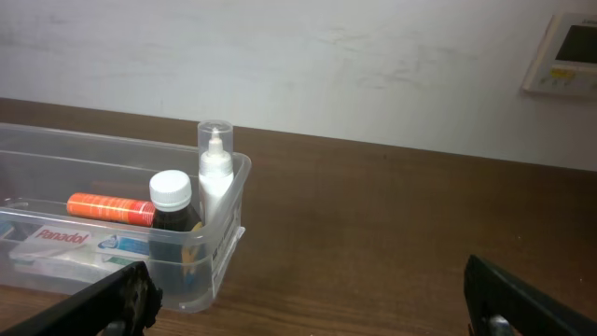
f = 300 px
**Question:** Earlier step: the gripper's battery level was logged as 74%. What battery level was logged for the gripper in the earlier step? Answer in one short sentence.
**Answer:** The gripper's battery level was logged as 74%.

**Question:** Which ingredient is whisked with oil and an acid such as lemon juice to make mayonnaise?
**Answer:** Egg yolk

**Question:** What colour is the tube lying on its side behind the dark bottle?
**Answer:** Orange

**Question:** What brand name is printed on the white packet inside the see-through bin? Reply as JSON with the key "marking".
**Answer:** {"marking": "Panadol"}

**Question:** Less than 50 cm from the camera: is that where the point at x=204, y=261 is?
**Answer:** Yes

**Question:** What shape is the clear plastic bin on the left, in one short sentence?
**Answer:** The clear plastic bin is a rectangular box with an open top.

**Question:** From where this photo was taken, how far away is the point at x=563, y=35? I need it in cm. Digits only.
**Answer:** 48.3

